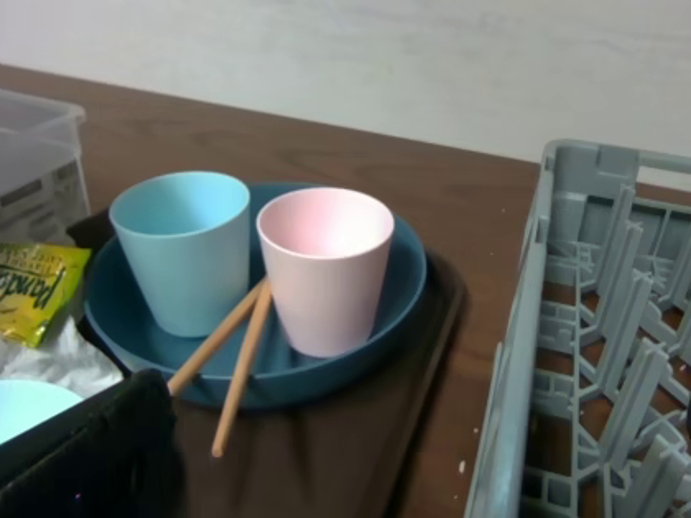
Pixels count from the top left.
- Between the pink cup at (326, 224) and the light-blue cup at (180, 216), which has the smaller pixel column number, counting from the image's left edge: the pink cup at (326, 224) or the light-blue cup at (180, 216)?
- The light-blue cup.
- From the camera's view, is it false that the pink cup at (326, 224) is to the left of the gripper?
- No.
